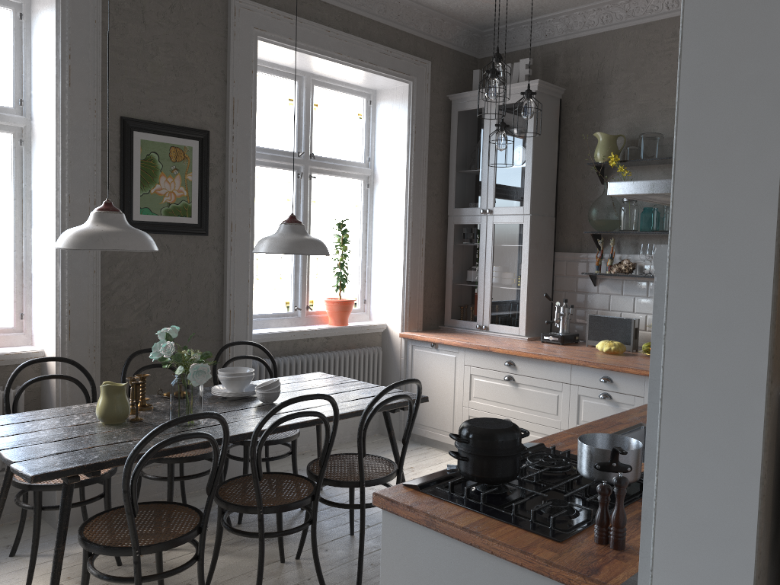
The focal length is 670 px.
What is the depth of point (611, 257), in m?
4.816
